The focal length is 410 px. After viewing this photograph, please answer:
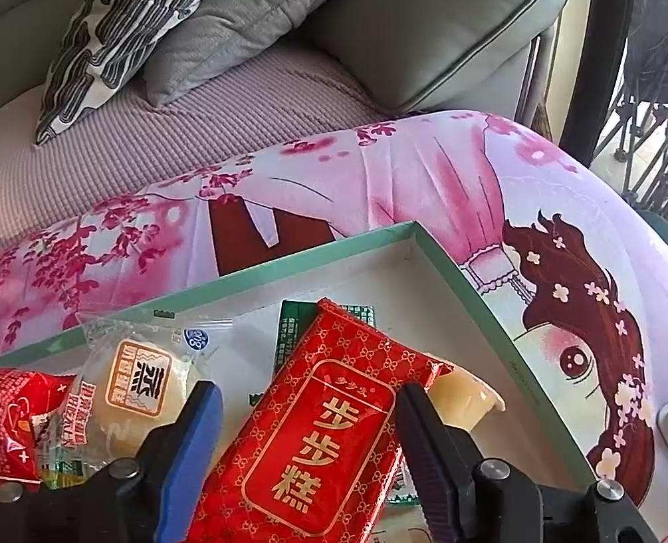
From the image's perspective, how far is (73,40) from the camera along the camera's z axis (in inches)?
13.88

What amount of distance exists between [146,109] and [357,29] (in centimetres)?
26.1

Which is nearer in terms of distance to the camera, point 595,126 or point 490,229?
point 490,229

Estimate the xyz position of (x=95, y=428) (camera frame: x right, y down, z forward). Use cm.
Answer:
(-10.1, 6.7, 14.4)

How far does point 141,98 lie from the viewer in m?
0.41

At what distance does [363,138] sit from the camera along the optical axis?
0.35 metres

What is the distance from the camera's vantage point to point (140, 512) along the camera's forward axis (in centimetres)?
6.2

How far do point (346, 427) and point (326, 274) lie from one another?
0.395 feet

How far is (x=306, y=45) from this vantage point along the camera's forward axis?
19.27 inches

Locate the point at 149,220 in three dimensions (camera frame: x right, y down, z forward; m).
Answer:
(-0.141, -0.040, 0.292)

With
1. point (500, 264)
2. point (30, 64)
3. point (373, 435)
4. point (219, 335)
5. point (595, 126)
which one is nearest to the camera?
point (373, 435)

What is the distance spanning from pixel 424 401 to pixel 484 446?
0.336ft

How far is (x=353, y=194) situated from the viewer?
0.985ft

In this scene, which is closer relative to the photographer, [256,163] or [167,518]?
[167,518]

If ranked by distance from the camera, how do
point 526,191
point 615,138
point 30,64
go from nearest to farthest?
point 526,191 → point 30,64 → point 615,138

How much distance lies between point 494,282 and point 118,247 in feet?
0.87

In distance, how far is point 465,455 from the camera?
81 millimetres

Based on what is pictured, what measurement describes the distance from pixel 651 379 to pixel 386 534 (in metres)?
0.18

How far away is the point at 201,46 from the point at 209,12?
45 mm

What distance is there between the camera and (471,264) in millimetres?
252

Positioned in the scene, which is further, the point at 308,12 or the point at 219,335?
the point at 308,12

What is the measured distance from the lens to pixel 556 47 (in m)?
0.63

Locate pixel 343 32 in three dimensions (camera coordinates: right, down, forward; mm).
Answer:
(16, -289, 435)
